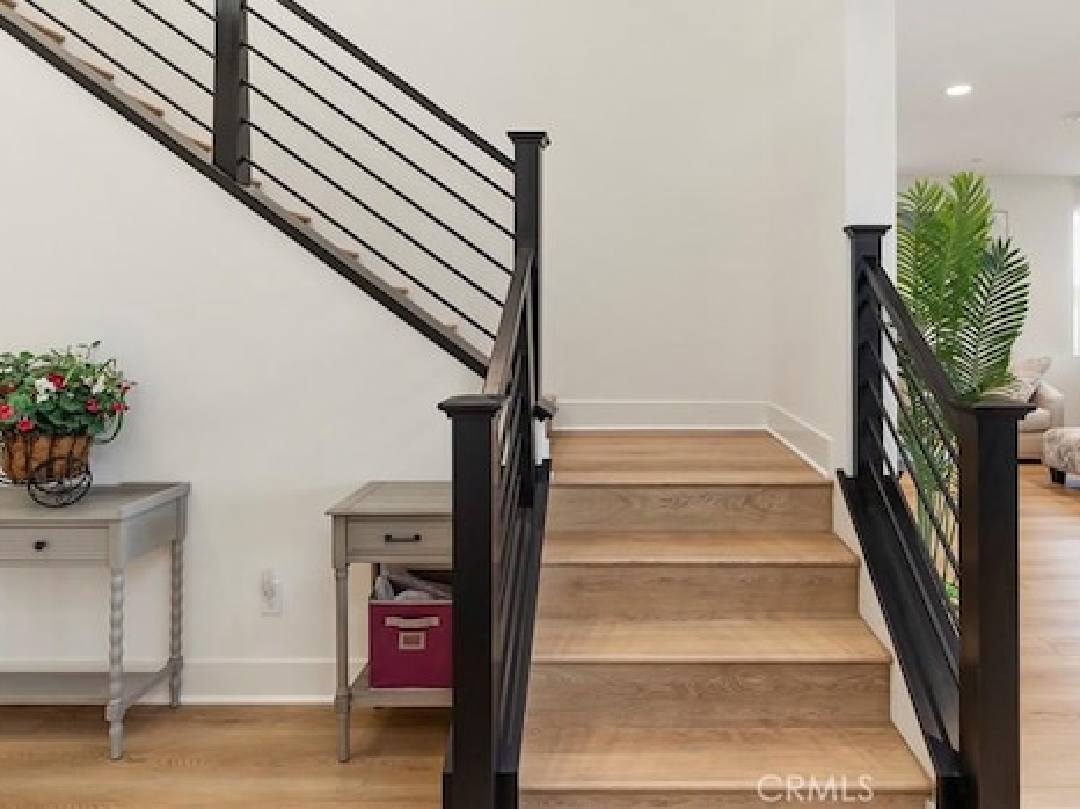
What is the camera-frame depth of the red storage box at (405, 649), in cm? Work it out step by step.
Edges: (410, 600), (410, 688)
True span across the view ≈ 28.6 cm
Span in the image = 688 - 600 = 88 px
Focal length ≈ 900 px
Distance = focal length * true span / span in the image = 900 * 28.6 / 88 = 292.5 cm
